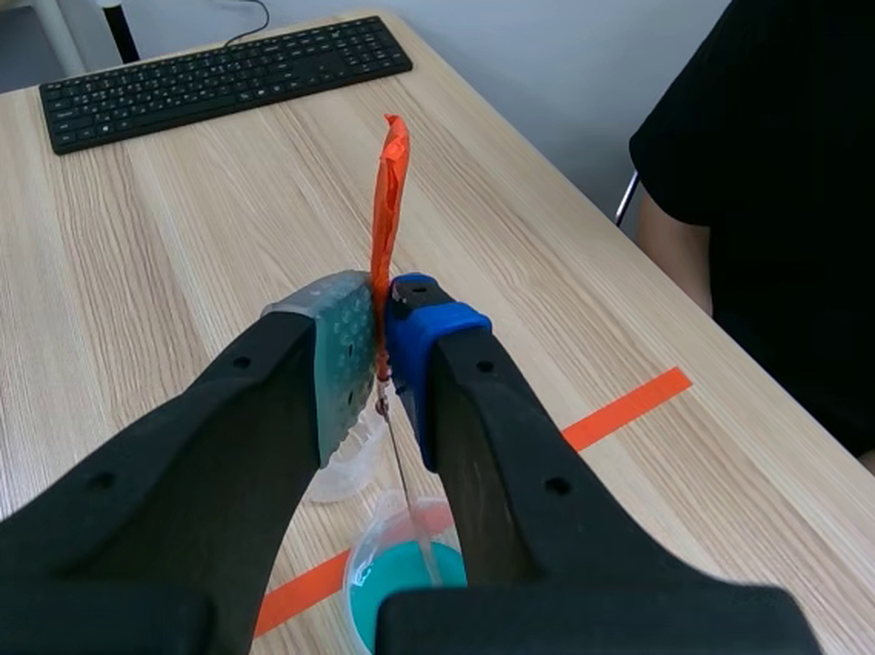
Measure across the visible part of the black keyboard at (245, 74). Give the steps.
True span ≈ 41.8 cm
Endpoints: (46, 120), (395, 41)
Span in pixels = sqrt((395 - 46)^2 + (120 - 41)^2) = 358 px
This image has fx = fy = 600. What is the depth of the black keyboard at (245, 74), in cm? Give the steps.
Distance = focal length * true span / span in pixels = 600 * 41.8 / 358 = 70.1 cm
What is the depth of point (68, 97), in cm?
67.3
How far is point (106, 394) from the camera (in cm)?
46.8
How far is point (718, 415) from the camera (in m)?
0.479
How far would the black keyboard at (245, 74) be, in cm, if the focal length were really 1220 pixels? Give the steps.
Distance = focal length * true span / span in pixels = 1220 * 41.8 / 358 = 142.4 cm
